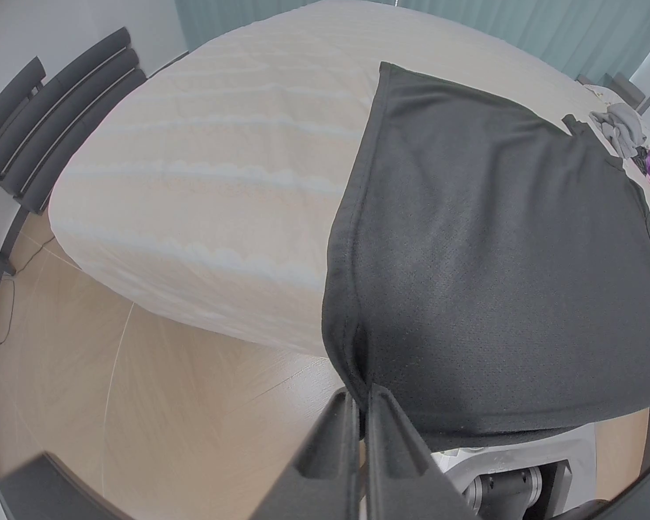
- Need depth of point x=230, y=154 from the camera. A rough figure will do.
- Roughly 203 mm.
- Find the distance between point x=346, y=145 and point x=391, y=127. A rough figure will do.
- Somewhere around 50 mm.
- If I'm looking through this camera, how far away is point x=497, y=155? A rough figure will do.
- That's 177 mm.
- Give the depth of point x=346, y=145 relative to the camera. A rough figure will do.
- Somewhere near 205 mm.
- How far apart, point to point, are point x=186, y=139 and point x=230, y=154? A rough figure will do.
- It comes to 73 mm.
